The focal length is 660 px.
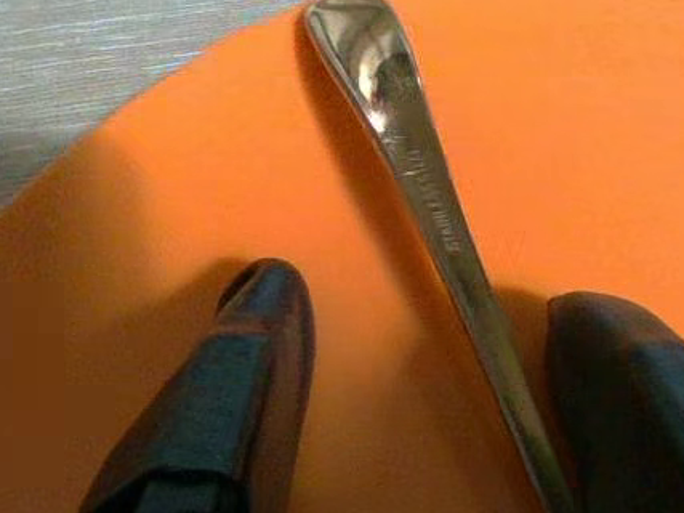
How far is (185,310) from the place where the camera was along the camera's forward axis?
10.5 centimetres

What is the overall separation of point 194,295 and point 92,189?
2.7 cm

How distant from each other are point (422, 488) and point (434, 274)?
34 millimetres

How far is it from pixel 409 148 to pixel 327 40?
0.029 m

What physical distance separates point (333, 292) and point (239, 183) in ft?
0.087

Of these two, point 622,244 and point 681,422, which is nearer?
point 681,422

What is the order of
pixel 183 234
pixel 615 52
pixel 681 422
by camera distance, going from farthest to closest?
1. pixel 615 52
2. pixel 183 234
3. pixel 681 422

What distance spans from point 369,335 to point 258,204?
0.101ft

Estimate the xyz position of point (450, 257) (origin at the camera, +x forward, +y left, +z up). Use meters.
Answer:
(0.105, -0.018, 0.000)

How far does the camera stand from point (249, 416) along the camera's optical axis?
6.5 centimetres

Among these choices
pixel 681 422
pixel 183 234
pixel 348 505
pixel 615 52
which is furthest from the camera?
pixel 615 52

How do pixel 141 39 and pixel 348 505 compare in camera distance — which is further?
pixel 141 39

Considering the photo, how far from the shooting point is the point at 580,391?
0.273 feet

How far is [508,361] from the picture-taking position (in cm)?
9.6

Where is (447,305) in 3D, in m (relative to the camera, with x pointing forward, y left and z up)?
(0.105, -0.018, -0.008)

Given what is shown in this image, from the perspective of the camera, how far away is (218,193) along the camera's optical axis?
0.375 ft

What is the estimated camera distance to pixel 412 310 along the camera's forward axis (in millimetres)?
105

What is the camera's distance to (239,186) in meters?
0.115

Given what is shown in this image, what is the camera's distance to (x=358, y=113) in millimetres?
119

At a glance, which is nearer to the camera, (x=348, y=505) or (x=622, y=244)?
(x=348, y=505)

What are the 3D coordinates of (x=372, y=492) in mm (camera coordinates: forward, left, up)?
(91, -4, -34)

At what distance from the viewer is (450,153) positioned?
0.119 m

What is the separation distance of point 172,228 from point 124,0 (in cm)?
7.7
